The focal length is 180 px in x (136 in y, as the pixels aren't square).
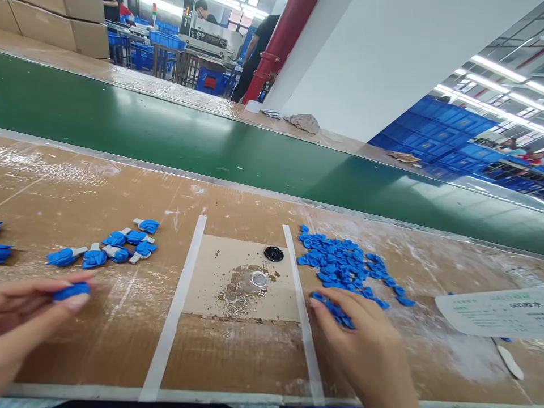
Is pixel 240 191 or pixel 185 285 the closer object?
pixel 185 285

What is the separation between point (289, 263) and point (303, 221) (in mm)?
143

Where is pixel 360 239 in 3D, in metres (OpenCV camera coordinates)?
(0.194, 0.110, 0.495)

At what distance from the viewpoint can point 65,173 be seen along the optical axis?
236 millimetres

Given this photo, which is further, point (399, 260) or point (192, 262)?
point (399, 260)

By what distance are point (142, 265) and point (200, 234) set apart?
0.103 m

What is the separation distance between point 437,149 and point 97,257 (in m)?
2.476

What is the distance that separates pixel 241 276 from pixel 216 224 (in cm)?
12.0

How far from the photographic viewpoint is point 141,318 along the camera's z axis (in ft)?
0.549

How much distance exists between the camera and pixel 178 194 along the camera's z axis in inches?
12.82

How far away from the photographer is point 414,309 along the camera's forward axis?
0.400 m

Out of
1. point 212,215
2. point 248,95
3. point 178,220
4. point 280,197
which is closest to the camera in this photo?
point 178,220

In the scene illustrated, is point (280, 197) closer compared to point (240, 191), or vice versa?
point (240, 191)

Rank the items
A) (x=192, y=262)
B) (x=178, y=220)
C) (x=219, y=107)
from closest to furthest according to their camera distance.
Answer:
(x=192, y=262) < (x=178, y=220) < (x=219, y=107)

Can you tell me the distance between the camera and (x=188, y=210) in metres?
0.309

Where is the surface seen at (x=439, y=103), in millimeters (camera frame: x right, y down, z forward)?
(1165, -973, 1761)

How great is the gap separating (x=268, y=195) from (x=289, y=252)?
188mm

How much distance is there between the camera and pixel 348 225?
521 mm

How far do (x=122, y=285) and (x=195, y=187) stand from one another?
25.7cm

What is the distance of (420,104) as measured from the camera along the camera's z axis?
1.810 metres

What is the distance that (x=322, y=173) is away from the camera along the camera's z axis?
1.619 meters

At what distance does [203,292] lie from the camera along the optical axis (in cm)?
22.1

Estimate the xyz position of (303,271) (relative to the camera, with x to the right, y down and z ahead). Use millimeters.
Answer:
(50, 154, 337)
